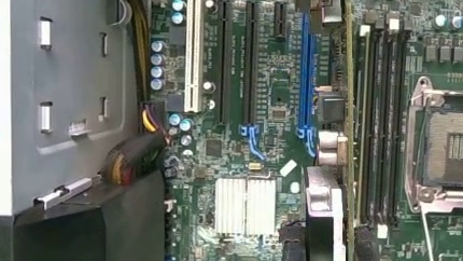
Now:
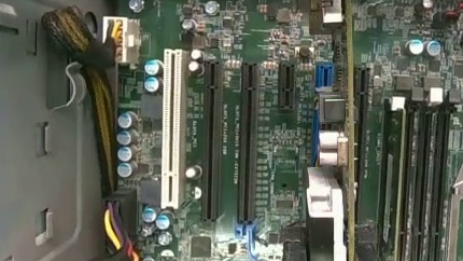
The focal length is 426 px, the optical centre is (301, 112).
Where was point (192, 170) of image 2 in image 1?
[208, 84]
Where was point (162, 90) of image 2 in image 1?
[185, 22]
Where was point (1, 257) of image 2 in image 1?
[80, 117]
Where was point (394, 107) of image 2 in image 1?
[362, 33]
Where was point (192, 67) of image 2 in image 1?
[208, 4]
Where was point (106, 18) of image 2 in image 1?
out of view
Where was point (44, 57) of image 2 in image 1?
out of view
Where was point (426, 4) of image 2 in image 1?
out of view
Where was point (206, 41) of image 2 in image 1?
out of view
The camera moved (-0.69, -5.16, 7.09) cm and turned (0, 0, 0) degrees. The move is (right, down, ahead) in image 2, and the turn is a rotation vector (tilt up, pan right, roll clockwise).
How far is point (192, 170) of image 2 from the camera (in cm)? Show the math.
In image 1: (208, 84)
Lens distortion: small
With the camera's turn undone = (208, 84) rotated by (0, 0, 0) degrees = (208, 84)
Parallax in y = 84 - 170 = -86 px
Pixels from centre = 84 - 112 = -28 px
Depth = (focal length · move down - pixels from centre · move ahead) / parallax = (426 · (-5.16) - (-28) · 7.09) / (-86) = (-2198.16 - (-198.52)) / (-86) = -1999.64 / (-86) = 23.3 cm
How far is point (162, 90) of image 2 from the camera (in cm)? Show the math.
In image 1: (185, 22)
Lens distortion: small
With the camera's turn undone = (185, 22) rotated by (0, 0, 0) degrees = (185, 22)
Parallax in y = 22 - 90 = -68 px
Pixels from centre = 22 - 112 = -90 px
Depth = (focal length · move down - pixels from centre · move ahead) / parallax = (426 · (-5.16) - (-90) · 7.09) / (-68) = (-2198.16 - (-638.1)) / (-68) = -1560.06 / (-68) = 22.9 cm
